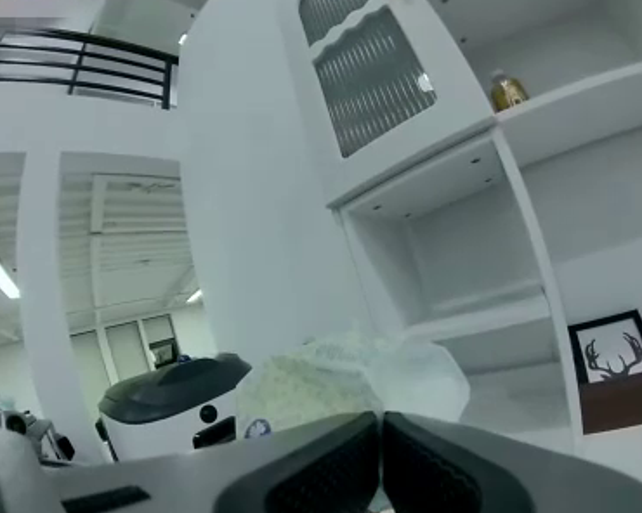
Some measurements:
Euclidean the surface at 564,84–the surface at 535,434:
0.706 m.
the surface at 405,184 z-depth:
0.393 m.
the surface at 535,434 depth (from camera):
0.290 m.
closer to viewer the surface at 585,229 vs the surface at 153,323:
The surface at 585,229.
the surface at 307,61 to the surface at 519,404 straight line:
0.846 m.
the surface at 405,184 → the surface at 585,229 length:
0.382 m.
